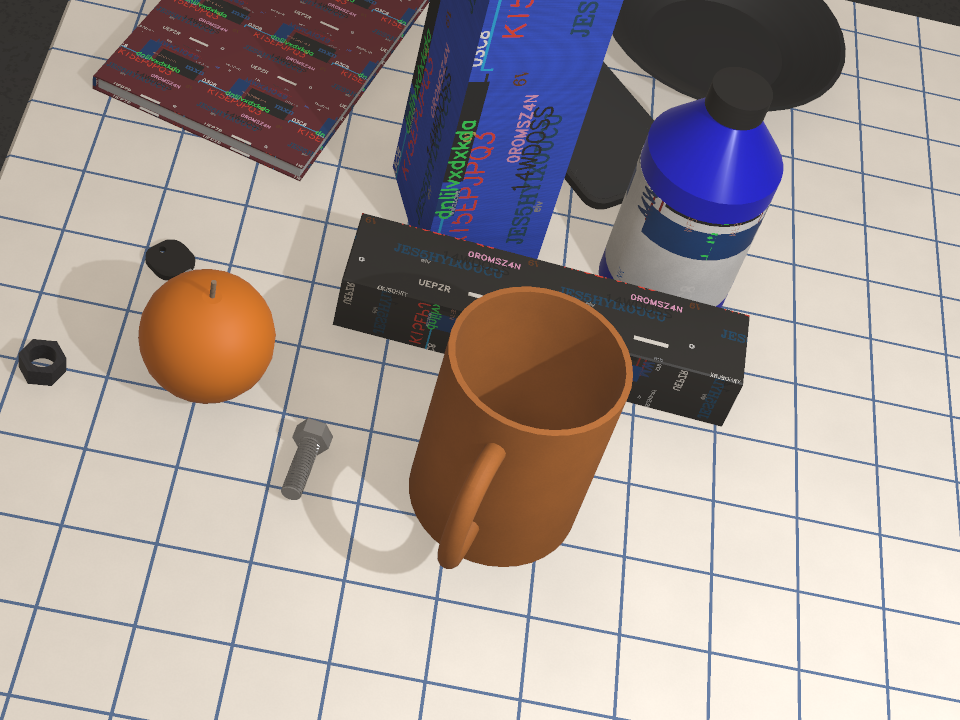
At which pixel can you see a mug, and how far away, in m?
(517,466), 0.758 m

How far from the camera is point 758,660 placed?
816 mm

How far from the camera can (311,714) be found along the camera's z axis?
0.76 metres

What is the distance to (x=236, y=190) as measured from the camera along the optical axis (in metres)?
0.93

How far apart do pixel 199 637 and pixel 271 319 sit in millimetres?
154

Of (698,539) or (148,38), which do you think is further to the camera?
(148,38)

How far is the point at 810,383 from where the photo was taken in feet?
3.05

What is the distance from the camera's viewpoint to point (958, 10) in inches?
108.23

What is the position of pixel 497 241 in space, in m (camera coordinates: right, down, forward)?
(0.009, -0.062, 0.924)

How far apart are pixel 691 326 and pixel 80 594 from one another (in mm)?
326

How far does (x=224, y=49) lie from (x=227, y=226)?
0.12 m

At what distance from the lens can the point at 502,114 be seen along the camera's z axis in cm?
84.8

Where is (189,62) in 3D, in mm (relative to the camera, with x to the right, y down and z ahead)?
(-159, -163, 972)

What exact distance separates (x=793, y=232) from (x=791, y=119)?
94 millimetres

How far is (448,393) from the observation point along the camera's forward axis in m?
0.76

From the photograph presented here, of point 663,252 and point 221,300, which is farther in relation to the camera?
point 663,252

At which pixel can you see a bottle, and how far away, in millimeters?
(698, 193), 854 millimeters

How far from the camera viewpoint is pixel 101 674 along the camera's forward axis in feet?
2.46

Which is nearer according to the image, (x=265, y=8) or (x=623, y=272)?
(x=623, y=272)
